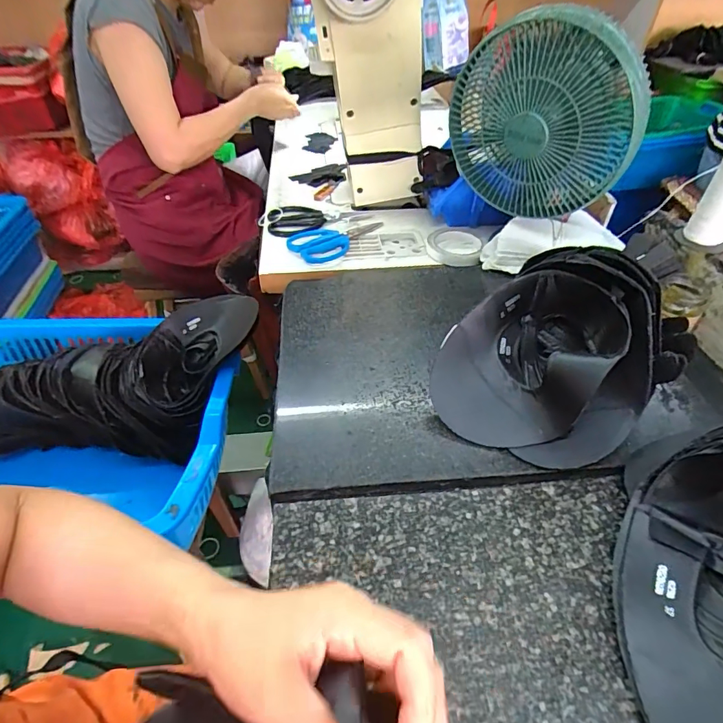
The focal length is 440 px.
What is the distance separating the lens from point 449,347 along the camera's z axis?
0.459m

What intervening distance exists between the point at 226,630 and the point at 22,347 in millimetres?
837

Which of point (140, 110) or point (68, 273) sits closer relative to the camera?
point (140, 110)

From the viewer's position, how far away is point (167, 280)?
1.154m

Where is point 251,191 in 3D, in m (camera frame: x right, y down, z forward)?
(-0.317, -0.489, 1.268)

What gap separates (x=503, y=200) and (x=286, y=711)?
650 millimetres

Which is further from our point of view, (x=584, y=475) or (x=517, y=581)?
(x=584, y=475)

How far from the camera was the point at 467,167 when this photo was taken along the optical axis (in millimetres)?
710

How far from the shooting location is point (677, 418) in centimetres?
46.7

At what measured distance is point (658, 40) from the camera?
6.124 ft

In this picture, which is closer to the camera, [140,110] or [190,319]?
[190,319]

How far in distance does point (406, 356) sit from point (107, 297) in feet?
5.798

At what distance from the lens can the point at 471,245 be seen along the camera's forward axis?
29.59 inches

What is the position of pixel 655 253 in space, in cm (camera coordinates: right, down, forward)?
(39.3, -14.4, 58.9)

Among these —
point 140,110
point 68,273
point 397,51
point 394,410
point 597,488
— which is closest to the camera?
point 597,488

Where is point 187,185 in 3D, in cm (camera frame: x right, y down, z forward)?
(-40.8, -41.3, 103.2)

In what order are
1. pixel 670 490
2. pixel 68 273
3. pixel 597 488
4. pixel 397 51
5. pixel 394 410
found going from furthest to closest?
pixel 68 273
pixel 397 51
pixel 394 410
pixel 597 488
pixel 670 490

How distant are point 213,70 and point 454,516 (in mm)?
1400

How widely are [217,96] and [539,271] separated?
1192mm

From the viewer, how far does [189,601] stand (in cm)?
23.6

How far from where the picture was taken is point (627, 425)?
410 mm

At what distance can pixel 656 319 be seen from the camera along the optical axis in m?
0.415

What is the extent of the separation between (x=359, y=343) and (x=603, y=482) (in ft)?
0.982
